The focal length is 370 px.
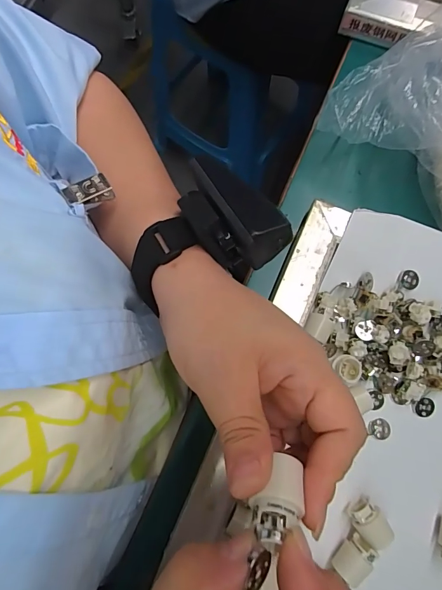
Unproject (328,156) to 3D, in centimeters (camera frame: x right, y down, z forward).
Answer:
(9.8, -12.7, 33.5)

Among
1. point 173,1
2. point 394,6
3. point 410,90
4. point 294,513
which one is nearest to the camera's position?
point 294,513

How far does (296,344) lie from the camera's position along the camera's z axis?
16.1 centimetres

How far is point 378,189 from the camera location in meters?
0.341

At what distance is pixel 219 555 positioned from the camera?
0.417ft

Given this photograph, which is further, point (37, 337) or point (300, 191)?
point (300, 191)

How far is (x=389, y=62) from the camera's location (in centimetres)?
29.0

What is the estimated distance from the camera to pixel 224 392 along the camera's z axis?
15.6 cm

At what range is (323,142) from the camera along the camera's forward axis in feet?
1.066

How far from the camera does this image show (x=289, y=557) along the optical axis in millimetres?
120

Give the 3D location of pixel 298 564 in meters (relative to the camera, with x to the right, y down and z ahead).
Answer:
(0.025, 0.087, 0.118)

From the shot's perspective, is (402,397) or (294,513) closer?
(294,513)

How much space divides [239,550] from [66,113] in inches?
9.78

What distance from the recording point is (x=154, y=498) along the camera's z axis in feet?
0.910

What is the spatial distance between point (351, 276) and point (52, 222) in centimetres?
21.8

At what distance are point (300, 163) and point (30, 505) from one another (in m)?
0.327

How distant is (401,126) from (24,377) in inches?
11.68

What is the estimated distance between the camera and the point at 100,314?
17.1cm

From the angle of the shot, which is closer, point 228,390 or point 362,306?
point 228,390

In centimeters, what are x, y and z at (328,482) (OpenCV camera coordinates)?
(4.2, 7.2, 14.1)

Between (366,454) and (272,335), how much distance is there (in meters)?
0.191

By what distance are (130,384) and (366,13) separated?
38.7 cm

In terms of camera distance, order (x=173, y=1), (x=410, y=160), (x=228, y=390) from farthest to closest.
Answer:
1. (x=173, y=1)
2. (x=410, y=160)
3. (x=228, y=390)
